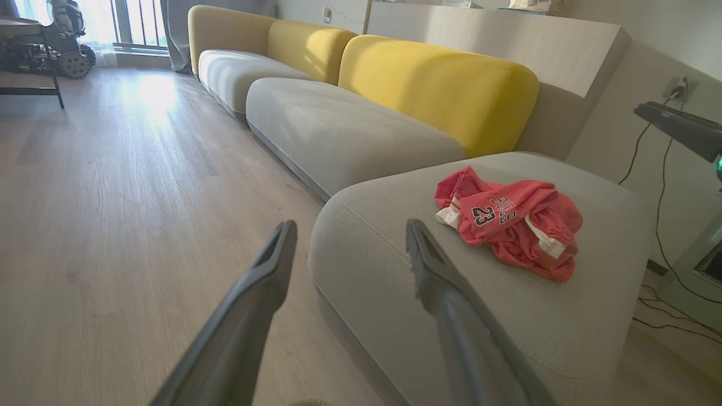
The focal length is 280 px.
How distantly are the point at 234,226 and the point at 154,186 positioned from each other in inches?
15.85

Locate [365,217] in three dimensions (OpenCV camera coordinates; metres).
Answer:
(0.013, 0.045, 0.528)

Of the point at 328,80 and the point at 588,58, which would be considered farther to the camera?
the point at 328,80

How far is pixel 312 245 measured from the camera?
0.638 m

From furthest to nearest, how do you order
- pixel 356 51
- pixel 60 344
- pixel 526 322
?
pixel 356 51 → pixel 60 344 → pixel 526 322

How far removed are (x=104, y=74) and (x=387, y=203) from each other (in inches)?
119.55

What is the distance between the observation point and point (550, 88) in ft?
3.724

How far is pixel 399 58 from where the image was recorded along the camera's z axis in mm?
1366

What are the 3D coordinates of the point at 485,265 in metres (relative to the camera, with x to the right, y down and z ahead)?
(0.197, 0.110, 0.426)

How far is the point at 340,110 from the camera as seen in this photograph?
44.00 inches

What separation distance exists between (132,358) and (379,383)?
505 millimetres

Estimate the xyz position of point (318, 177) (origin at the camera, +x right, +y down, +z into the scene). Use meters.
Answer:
(-0.154, -0.063, 1.055)

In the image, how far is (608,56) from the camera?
3.277 ft

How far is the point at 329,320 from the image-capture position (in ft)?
2.259

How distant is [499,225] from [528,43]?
1.159 m

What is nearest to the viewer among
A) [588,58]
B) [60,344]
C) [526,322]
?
[526,322]

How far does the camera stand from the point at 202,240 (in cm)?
84.8

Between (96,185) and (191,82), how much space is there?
6.205 feet

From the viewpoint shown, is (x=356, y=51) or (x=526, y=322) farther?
(x=356, y=51)

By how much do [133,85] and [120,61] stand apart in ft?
2.626

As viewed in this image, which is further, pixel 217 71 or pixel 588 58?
pixel 217 71

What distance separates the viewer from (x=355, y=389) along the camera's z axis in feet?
1.838

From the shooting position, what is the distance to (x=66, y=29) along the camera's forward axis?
198.7 centimetres
